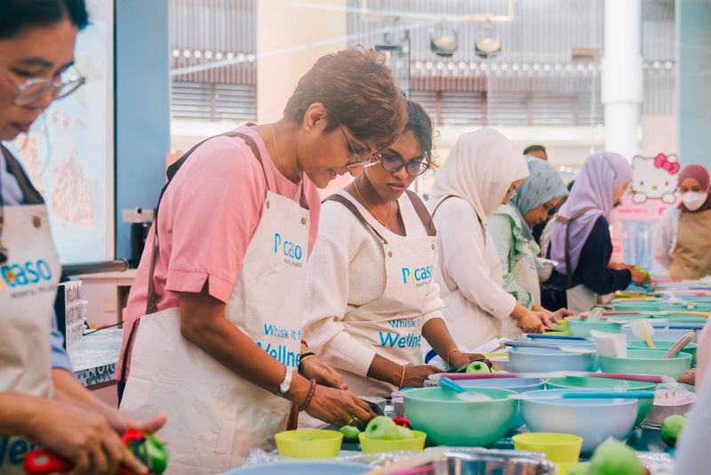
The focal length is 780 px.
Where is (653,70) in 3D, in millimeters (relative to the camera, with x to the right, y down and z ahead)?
(3933, -2198, 10258)

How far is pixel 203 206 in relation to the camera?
150 centimetres

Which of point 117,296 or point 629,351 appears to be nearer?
point 629,351

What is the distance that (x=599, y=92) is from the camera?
10.5 m

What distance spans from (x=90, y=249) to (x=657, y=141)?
745 centimetres

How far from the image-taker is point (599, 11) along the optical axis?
1042 centimetres

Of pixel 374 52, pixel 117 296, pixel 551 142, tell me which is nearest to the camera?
pixel 374 52

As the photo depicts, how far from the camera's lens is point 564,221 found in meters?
4.44

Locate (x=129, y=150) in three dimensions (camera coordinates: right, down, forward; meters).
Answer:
(-1.45, -0.56, 5.00)

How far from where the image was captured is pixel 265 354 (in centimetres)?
157

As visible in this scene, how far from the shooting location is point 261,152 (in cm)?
166

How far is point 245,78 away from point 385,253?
32.9 ft

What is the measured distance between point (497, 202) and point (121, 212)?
2.60 meters

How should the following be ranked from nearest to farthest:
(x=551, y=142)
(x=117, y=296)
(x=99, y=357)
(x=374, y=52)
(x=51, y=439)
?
(x=51, y=439) < (x=374, y=52) < (x=99, y=357) < (x=117, y=296) < (x=551, y=142)

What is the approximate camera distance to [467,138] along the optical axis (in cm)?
338

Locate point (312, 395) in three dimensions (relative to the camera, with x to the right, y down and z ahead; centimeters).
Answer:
(-9, 33, 161)

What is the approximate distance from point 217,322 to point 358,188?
962mm

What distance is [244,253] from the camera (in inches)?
62.9

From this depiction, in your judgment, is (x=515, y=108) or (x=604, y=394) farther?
(x=515, y=108)

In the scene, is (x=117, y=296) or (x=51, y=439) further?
(x=117, y=296)

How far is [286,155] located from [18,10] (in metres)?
0.76

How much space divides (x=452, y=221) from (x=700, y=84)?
7029mm

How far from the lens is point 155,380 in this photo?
63.5 inches
